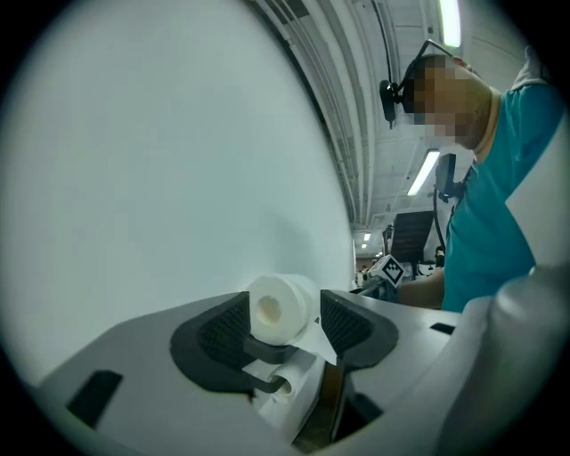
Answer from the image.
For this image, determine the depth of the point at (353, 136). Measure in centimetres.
125.3
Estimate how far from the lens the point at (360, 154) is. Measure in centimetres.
138.2
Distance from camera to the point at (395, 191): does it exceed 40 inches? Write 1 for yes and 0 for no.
1
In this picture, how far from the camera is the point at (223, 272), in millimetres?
177
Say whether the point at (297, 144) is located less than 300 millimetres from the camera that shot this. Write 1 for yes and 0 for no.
0
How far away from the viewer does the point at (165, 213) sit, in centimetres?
11.5
